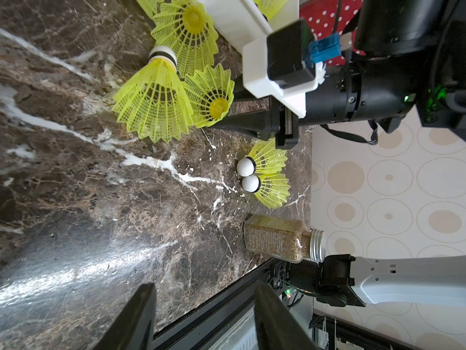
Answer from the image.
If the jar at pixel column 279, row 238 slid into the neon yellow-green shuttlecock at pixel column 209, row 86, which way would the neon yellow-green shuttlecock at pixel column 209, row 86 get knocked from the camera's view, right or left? left
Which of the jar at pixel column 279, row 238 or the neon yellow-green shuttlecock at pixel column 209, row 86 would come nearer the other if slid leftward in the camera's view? the jar
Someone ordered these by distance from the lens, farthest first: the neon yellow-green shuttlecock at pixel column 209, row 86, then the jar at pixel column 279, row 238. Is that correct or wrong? wrong
